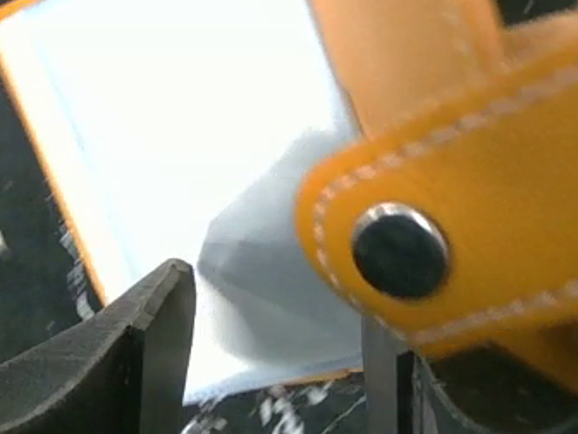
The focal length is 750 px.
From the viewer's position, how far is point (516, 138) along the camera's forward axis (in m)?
0.075

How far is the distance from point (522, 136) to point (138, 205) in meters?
0.103

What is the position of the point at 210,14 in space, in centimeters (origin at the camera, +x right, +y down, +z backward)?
(-1.5, -3.9, -14.2)

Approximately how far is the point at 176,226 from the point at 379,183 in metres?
0.083

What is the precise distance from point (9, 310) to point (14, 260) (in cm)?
1.8

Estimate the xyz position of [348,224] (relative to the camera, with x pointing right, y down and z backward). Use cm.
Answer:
(0.7, 0.1, -8.7)

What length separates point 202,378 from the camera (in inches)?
6.64

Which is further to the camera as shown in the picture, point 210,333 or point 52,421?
point 210,333

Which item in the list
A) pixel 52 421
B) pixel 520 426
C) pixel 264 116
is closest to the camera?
pixel 520 426

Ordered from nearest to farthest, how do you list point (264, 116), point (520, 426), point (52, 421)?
point (520, 426), point (52, 421), point (264, 116)

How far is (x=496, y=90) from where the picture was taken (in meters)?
0.075

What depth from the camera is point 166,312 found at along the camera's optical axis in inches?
4.77

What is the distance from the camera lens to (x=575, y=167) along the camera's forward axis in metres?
0.074

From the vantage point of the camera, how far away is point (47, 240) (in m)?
0.202

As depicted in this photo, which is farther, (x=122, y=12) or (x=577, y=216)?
(x=122, y=12)

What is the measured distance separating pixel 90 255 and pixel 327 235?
0.096 meters

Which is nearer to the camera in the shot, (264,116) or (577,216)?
(577,216)

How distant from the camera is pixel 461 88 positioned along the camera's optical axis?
0.078 meters

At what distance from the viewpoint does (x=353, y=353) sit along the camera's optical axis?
153 millimetres

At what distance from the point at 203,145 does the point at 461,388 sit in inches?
3.39

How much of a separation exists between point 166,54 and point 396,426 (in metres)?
0.088

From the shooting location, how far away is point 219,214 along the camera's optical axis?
15.4cm

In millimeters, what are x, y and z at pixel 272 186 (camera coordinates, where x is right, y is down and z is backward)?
(-3, -6, -148)
